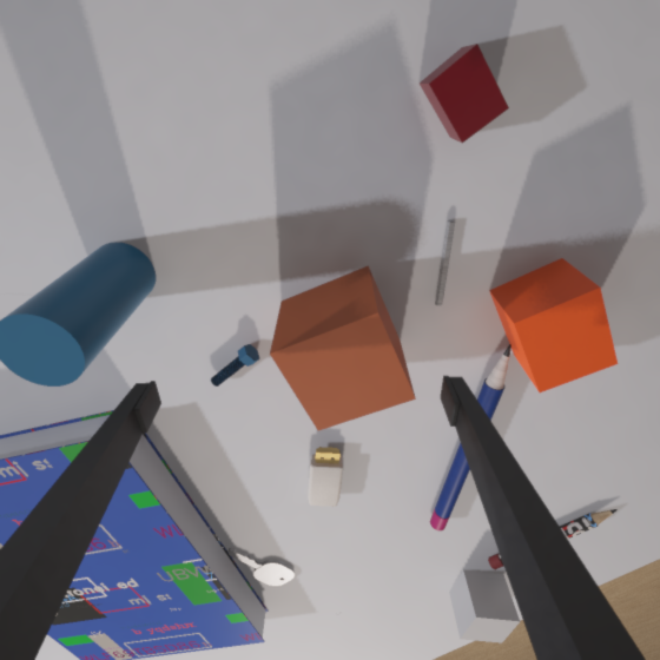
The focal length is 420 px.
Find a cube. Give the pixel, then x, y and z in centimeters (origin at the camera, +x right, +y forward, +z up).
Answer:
(341, 350), at (0.4, 15.8, -0.8)

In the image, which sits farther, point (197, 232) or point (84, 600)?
point (84, 600)

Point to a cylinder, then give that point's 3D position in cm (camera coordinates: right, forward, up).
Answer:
(76, 315), at (-8.3, 13.5, 0.5)

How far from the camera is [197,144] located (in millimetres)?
161

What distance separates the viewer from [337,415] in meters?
0.175

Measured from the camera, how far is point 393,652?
1.268 ft

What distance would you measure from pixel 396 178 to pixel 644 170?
0.324 ft

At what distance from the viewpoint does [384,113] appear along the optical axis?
15.6 centimetres

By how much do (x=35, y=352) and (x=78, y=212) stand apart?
0.234ft

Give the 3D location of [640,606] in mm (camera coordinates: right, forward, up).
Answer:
(1271, 1701, -1131)

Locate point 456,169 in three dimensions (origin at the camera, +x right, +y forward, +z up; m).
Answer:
(0.051, 0.166, 0.064)

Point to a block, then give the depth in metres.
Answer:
(464,93), 0.137 metres

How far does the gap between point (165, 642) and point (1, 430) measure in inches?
8.50

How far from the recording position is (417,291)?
194 millimetres

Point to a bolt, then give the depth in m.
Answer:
(237, 364), 0.207 m

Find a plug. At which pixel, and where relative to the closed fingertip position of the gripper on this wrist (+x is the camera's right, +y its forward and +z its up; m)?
(325, 476), offset (0.008, 0.106, -0.067)

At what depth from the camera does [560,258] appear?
0.609ft

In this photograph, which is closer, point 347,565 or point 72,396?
point 72,396

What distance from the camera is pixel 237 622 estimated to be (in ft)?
1.019

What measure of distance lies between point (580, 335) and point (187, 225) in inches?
6.70

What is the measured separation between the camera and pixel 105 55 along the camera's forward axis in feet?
0.481

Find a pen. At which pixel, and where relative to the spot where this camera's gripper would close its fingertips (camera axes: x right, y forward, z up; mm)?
(459, 462), offset (85, 101, -57)

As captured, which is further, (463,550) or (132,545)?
(463,550)
